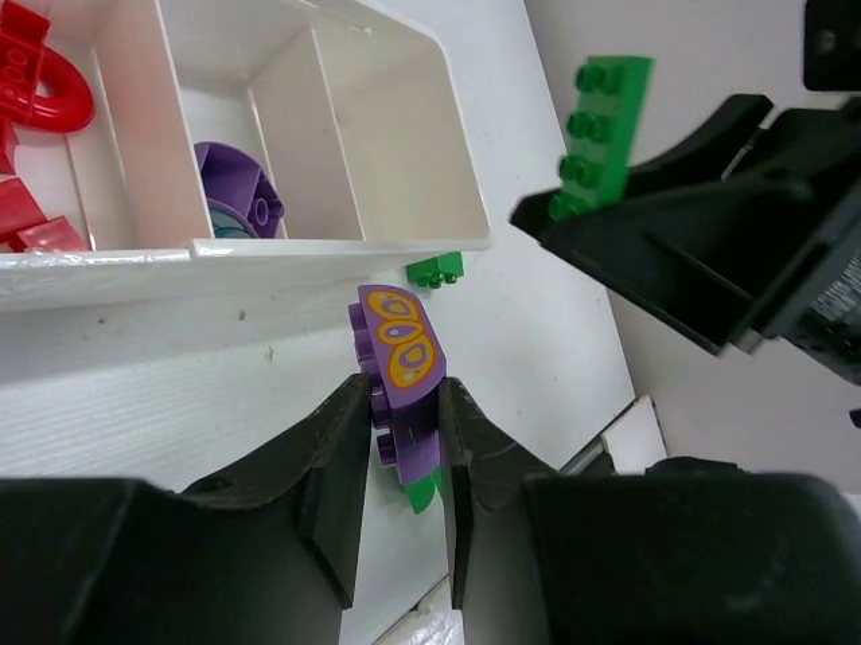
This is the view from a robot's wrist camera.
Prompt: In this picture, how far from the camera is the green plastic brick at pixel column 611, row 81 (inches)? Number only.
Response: 7

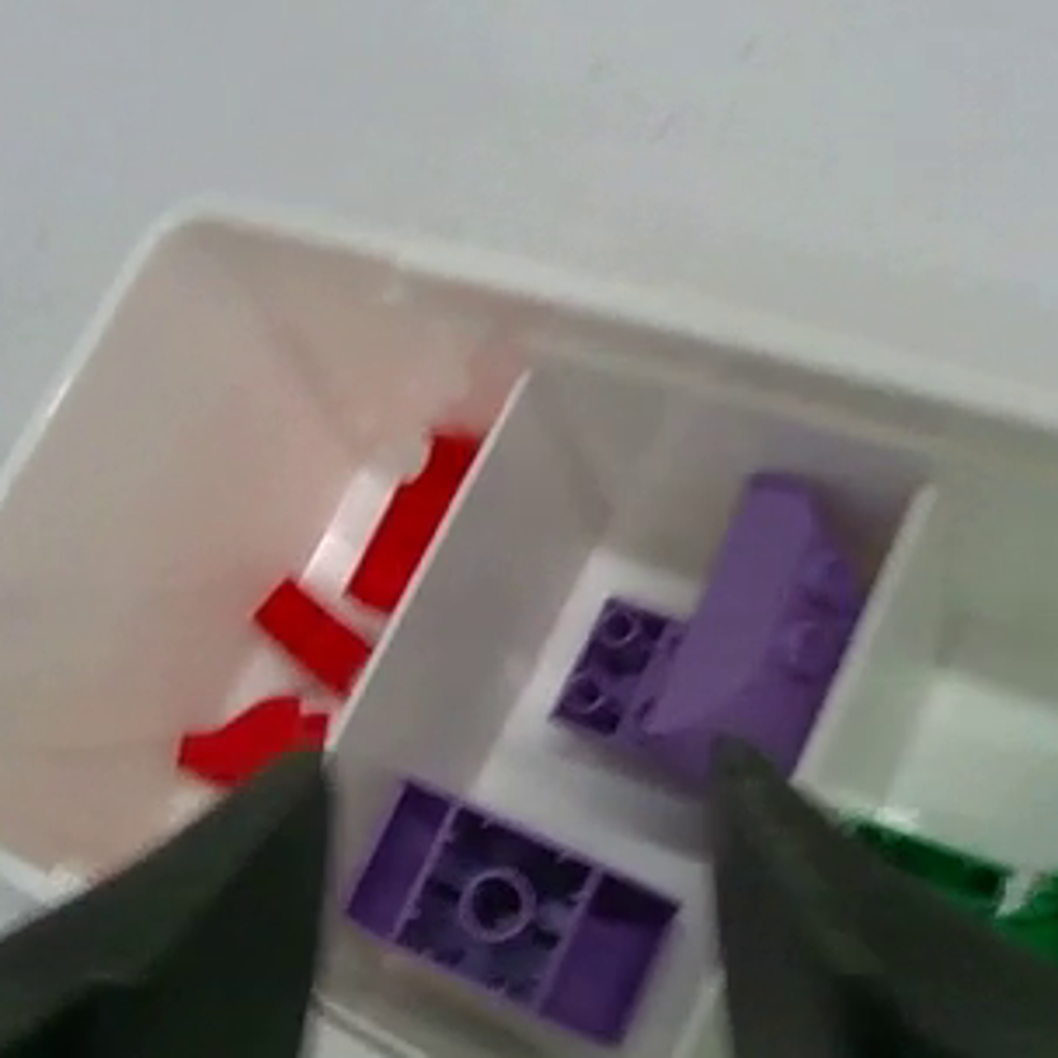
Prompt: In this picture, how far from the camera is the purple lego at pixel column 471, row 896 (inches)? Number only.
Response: 10

